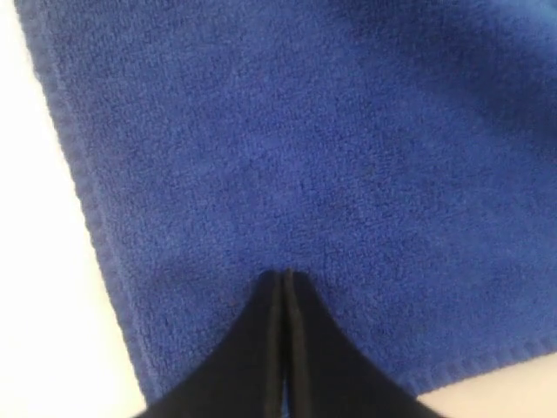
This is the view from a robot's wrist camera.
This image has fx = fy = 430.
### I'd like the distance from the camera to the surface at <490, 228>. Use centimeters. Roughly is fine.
11

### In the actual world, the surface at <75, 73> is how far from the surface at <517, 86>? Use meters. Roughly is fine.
0.11

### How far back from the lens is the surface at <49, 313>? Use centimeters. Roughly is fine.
12

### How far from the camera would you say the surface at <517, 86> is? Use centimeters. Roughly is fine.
11

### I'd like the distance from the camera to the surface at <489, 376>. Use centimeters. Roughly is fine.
12

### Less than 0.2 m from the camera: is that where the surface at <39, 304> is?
yes

